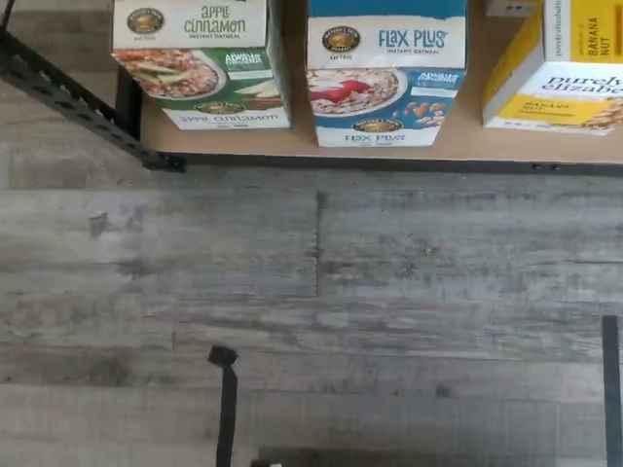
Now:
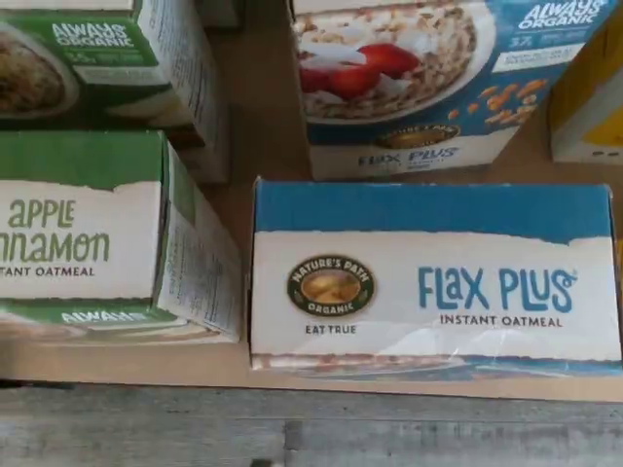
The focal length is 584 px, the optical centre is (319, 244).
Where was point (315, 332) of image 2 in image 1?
[334, 59]
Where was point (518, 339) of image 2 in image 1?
[420, 59]
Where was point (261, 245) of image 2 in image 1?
[310, 23]
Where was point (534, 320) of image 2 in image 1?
[428, 51]
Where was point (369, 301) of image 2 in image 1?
[357, 45]
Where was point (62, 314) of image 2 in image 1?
[226, 55]
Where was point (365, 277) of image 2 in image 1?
[356, 35]
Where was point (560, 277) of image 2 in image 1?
[440, 33]
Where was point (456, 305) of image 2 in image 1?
[394, 46]
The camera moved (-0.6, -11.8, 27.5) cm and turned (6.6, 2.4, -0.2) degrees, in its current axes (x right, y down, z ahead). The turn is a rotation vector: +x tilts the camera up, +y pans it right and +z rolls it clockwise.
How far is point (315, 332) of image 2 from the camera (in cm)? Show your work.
Match in image 1: (334, 59)
Lens distortion: small
With the camera's turn undone = (334, 59) rotated by (-6.6, -2.4, 0.2) degrees = (310, 131)
Disparity in y = 131 - 332 = -201 px
Pixels from centre = 131 - 244 = -113 px
Depth = (focal length * move down - pixels from centre * move ahead) / disparity = (584 * (-11.8) - (-113) * 27.5) / (-201) = (-6891.2 - (-3107.5)) / (-201) = -3783.7 / (-201) = 18.8 cm
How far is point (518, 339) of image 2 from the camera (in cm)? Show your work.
Match in image 1: (420, 59)
Lens distortion: small
With the camera's turn undone = (420, 59) rotated by (-6.6, -2.4, 0.2) degrees = (393, 132)
Disparity in y = 132 - 339 = -207 px
Pixels from centre = 132 - 244 = -112 px
Depth = (focal length * move down - pixels from centre * move ahead) / disparity = (584 * (-11.8) - (-112) * 27.5) / (-207) = (-6891.2 - (-3080)) / (-207) = -3811.2 / (-207) = 18.4 cm
